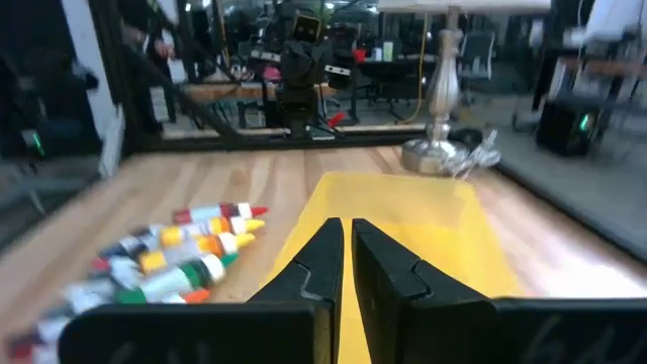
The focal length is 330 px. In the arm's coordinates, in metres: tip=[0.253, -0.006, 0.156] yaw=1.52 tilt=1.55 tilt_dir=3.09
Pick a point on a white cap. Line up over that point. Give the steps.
White cap: pixel (209, 259)
Where the gripper would land: below the picture
Error right in the picture ≈ -0.132 m
Error up in the picture ≈ 0.184 m
Picture right, in the arm's axes = (cos(yaw), sin(yaw)) = (cos(1.52), sin(1.52)) = (0.051, 0.999)
Picture up, in the arm's axes = (-sin(yaw), cos(yaw)) = (-0.999, 0.051)
Move = error right * picture right + error up * picture up = -0.132 * (0.051, 0.999) + 0.184 * (-0.999, 0.051) = (-0.191, -0.122) m
Goal = tip + move = (0.253, -0.006) + (-0.191, -0.122) = (0.062, -0.128) m
Length of the move = sqrt((-0.191)^2 + (-0.122)^2) = 0.227 m
Already lined up (within 0.02 m)? 0.227 >= 0.02, so no
